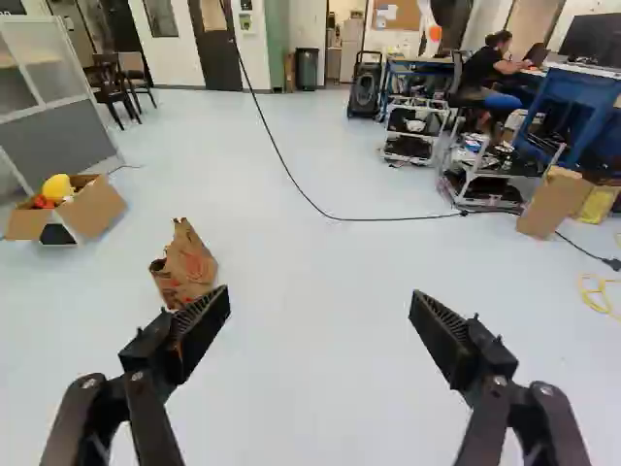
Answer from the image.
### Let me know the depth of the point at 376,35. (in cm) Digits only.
537

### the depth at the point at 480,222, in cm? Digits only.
173

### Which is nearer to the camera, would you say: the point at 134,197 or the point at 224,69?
point at 134,197

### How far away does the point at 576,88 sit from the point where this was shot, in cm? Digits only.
155

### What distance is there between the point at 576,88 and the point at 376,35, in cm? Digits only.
538

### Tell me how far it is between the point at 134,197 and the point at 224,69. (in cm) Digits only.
594

